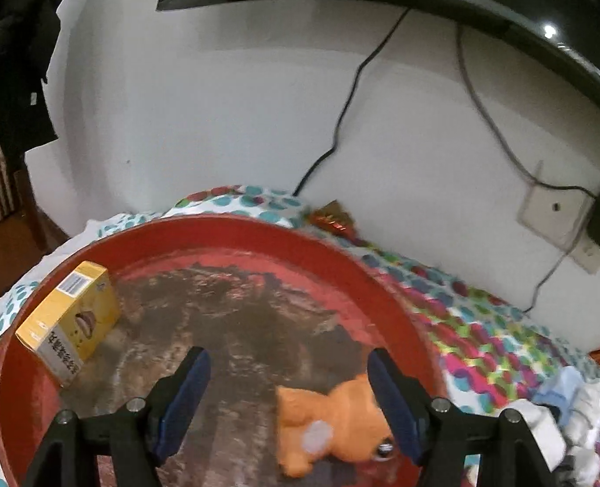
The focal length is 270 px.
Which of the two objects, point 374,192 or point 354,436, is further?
point 374,192

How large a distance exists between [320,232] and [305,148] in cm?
11.7

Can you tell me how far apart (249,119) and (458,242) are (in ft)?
1.104

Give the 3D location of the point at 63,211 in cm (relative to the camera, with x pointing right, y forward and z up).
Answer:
(-115.7, 94.5, 20.8)

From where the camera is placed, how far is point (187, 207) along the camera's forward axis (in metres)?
0.315

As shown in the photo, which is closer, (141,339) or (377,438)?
(377,438)

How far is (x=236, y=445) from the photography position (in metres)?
0.125

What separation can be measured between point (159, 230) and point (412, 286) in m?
0.285

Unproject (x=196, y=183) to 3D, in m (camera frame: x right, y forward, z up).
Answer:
(-0.188, 0.466, 0.115)

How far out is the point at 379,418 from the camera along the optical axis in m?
0.121

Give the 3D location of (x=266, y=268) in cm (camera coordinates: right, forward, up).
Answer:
(-3.4, 27.4, -2.5)

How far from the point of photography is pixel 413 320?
193mm

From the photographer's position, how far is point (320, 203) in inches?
14.89

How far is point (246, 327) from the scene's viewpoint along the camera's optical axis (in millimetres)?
207

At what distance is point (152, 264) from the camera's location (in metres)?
0.248

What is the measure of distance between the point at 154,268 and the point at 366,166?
273 mm

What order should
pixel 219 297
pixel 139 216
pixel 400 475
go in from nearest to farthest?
pixel 400 475 → pixel 219 297 → pixel 139 216

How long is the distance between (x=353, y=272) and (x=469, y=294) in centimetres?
18.2

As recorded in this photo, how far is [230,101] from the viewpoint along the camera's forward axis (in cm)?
36.4

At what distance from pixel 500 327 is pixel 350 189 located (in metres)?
0.266

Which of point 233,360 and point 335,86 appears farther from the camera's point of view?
point 335,86

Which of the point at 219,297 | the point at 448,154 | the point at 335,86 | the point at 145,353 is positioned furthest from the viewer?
the point at 335,86

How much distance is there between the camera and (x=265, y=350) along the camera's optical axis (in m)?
0.191
